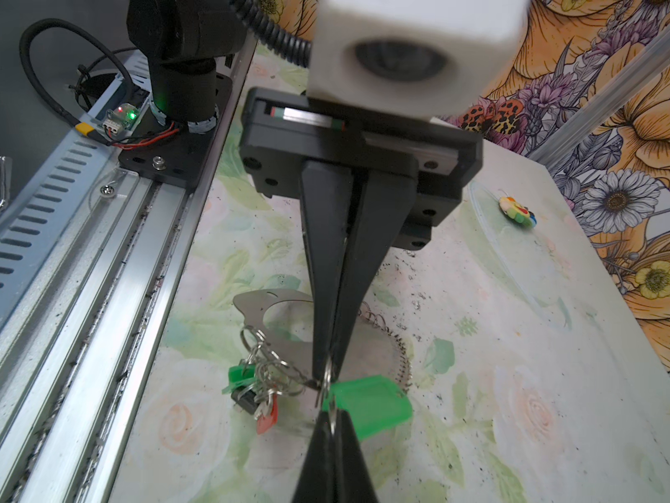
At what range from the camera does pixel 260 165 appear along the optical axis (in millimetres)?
120

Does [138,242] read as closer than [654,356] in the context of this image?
Yes

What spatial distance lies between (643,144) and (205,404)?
85.9cm

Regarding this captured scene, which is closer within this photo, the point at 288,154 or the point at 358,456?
the point at 358,456

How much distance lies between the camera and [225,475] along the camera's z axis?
0.591 feet

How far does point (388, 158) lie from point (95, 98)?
1.190 feet

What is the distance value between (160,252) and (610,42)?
0.845 metres

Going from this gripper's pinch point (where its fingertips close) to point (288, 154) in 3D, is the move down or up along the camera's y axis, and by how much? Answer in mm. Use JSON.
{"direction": "up", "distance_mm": 89}

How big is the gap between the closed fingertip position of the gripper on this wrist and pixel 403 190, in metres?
0.083

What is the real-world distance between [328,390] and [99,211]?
0.850ft

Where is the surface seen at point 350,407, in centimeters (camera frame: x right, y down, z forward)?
(0.6, 5.5, 10.3)

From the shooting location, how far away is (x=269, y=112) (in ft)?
0.384

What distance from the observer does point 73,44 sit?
33.3 cm

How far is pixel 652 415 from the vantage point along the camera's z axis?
374 mm

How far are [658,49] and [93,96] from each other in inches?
36.91

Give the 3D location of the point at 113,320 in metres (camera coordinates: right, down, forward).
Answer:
(-0.166, 0.049, 0.207)

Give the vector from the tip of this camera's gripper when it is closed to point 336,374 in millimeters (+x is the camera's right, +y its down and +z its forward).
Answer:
(2, -9, 19)

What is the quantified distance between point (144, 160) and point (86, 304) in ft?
0.460

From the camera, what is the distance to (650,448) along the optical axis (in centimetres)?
34.0

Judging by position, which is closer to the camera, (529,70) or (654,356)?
(654,356)

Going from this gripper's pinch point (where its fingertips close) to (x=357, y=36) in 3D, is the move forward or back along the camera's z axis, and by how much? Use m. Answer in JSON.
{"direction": "back", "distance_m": 0.042}

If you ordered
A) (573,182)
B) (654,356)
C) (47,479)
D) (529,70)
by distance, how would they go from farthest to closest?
(573,182) > (529,70) > (654,356) > (47,479)

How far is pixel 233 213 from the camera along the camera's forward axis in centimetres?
29.4

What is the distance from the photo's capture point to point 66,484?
0.507 ft

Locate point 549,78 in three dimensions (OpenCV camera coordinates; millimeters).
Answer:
(452, -339, 614)

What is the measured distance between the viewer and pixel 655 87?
1.909 ft

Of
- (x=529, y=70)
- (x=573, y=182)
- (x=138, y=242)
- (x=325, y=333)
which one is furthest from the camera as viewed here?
(x=573, y=182)
